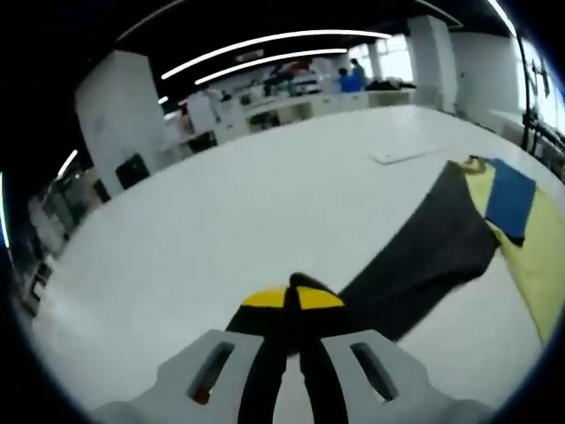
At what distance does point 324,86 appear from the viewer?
7.948ft

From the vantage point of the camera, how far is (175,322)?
6.25 inches

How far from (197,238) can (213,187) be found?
18.3 cm

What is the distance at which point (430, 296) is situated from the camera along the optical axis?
123 mm

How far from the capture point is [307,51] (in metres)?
4.35

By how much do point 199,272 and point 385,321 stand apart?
22.4 cm

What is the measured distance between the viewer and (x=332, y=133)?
1.856 ft

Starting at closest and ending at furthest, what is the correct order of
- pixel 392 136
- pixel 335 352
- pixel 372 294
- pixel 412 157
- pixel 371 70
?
pixel 335 352
pixel 372 294
pixel 412 157
pixel 392 136
pixel 371 70

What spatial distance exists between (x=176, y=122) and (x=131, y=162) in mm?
707

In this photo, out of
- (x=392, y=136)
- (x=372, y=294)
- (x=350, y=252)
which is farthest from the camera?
(x=392, y=136)

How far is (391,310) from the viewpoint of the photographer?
0.422ft

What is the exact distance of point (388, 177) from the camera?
298 millimetres

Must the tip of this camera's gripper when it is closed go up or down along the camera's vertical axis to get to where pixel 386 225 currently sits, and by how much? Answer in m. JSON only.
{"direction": "up", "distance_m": 0.028}

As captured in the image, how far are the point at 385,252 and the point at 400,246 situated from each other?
19 mm

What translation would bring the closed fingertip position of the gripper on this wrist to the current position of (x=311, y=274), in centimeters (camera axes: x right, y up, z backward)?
(2.5, -1.9, -6.3)

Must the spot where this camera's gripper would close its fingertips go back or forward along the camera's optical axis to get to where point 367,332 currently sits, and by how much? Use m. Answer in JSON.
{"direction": "back", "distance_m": 0.069}

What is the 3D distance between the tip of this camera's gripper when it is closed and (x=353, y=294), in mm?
74

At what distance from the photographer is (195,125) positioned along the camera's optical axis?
1.81m

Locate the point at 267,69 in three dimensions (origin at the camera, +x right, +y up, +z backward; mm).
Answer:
(-674, 4241, -4607)

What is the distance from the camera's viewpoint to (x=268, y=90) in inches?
193.07

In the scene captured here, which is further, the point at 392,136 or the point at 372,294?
the point at 392,136

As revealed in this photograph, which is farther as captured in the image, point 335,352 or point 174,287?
point 174,287

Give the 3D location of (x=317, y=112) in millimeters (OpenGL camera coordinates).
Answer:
(323, 1114, -1993)

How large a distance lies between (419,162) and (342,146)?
206mm

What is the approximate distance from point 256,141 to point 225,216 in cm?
46.3

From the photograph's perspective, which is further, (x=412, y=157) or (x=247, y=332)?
(x=412, y=157)

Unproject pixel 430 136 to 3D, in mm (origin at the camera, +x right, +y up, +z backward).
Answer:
(426, 216, -422)
